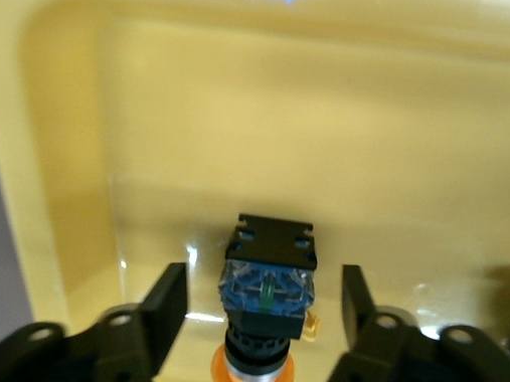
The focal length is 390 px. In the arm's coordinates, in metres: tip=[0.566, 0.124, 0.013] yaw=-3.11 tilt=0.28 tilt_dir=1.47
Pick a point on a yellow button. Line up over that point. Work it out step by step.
Yellow button: pixel (267, 287)
Where the gripper would land: (267, 283)
Error right in the picture ≈ 0.001 m
Error up in the picture ≈ 0.011 m
Picture right, in the arm's axes = (cos(yaw), sin(yaw)) = (cos(-3.11), sin(-3.11)) = (-1.000, -0.032)
Picture up, in the arm's axes = (-sin(yaw), cos(yaw)) = (0.032, -1.000)
Move = error right * picture right + error up * picture up = 0.001 * (-1.000, -0.032) + 0.011 * (0.032, -1.000) = (-0.001, -0.011) m
New position = tip + move = (0.566, 0.124) + (-0.001, -0.011) = (0.565, 0.113) m
Length of the move = sqrt((-0.001)^2 + (-0.011)^2) = 0.011 m
Lined up to begin with (within 0.02 m)? 0.011 < 0.02, so yes
